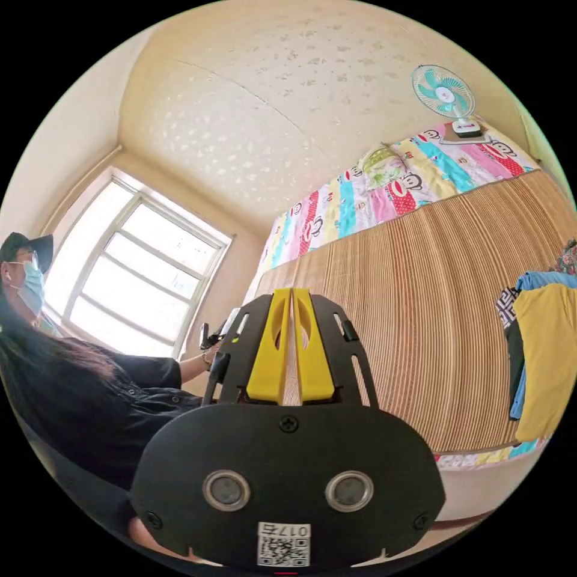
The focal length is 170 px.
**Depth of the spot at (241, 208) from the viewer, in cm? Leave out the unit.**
213.5

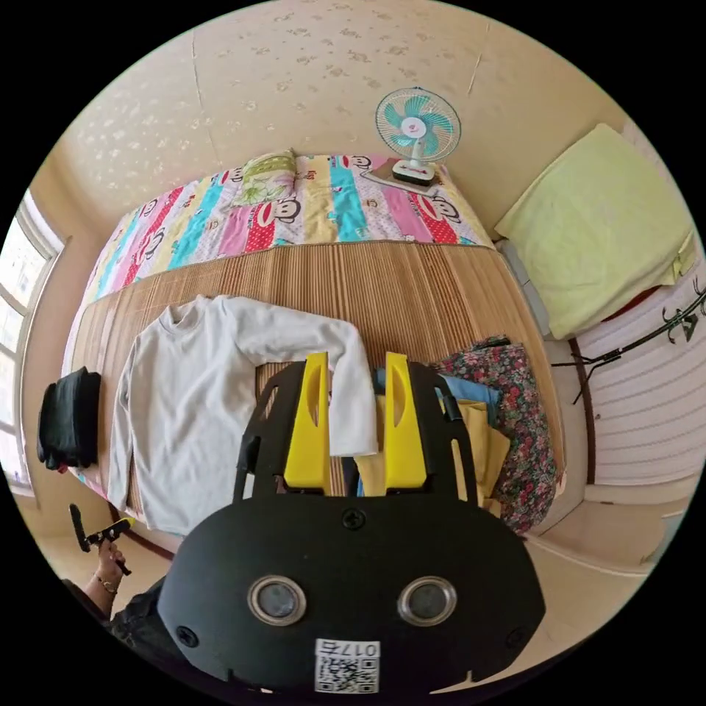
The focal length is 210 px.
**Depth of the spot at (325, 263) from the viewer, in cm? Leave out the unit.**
64.9

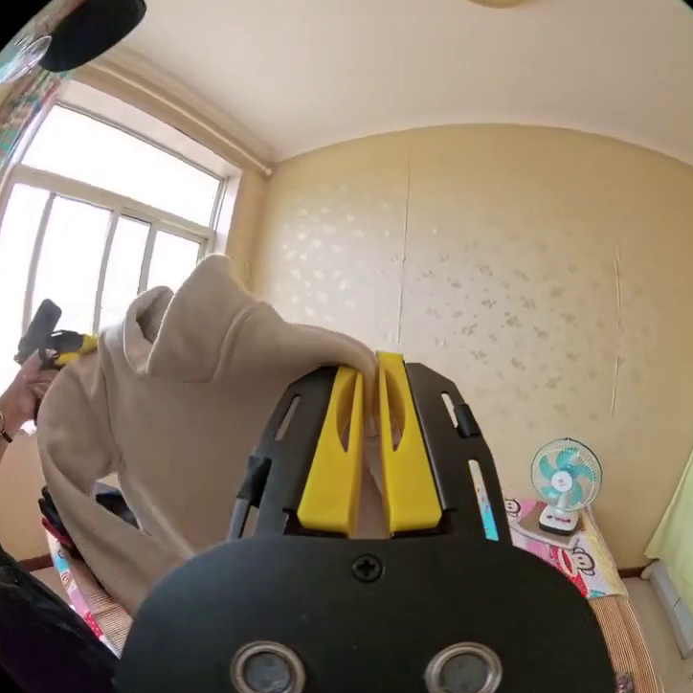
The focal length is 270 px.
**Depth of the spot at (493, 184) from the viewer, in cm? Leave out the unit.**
158.7

